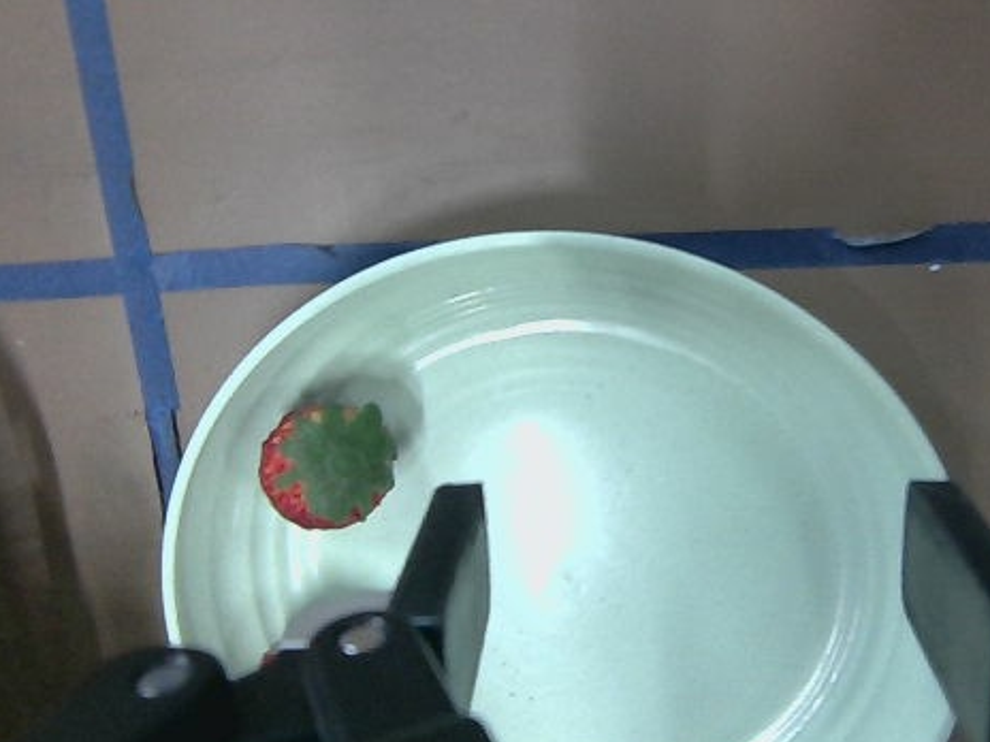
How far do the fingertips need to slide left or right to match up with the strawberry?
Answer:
8.0 cm to the left
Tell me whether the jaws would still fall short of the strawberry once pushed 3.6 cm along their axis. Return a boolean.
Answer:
True
